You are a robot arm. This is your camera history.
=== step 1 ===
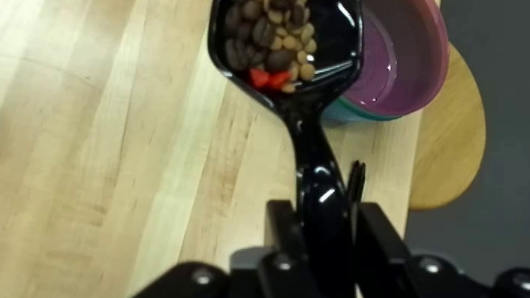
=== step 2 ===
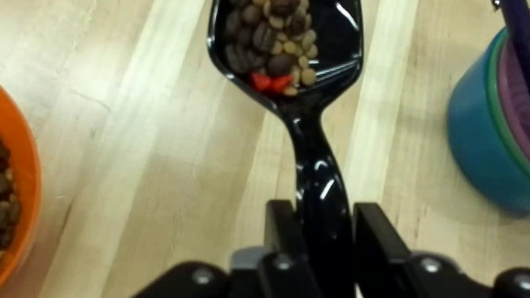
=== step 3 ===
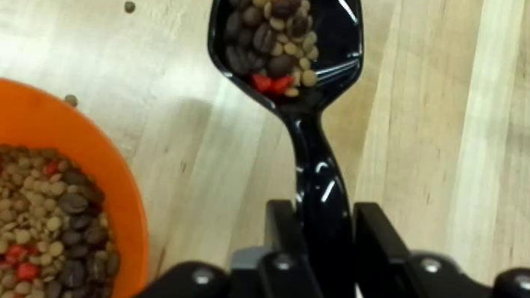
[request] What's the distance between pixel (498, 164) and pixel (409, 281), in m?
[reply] About 0.205 m
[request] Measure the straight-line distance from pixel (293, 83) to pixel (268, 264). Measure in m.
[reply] About 0.069 m
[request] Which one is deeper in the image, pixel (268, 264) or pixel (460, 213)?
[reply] Pixel (460, 213)
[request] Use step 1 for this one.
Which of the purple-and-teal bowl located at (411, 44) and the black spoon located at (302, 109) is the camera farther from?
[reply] The purple-and-teal bowl
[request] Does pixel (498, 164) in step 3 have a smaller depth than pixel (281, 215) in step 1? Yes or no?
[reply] No
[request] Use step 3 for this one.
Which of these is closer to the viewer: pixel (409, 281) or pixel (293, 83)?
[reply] Pixel (409, 281)
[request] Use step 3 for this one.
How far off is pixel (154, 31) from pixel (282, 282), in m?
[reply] About 0.179 m
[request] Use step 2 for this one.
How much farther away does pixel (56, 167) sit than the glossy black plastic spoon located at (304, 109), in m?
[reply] About 0.087 m
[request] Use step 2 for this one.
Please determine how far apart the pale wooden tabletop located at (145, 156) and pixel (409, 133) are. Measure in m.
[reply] About 0.162 m
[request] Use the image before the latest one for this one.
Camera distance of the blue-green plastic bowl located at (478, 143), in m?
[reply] About 0.319 m
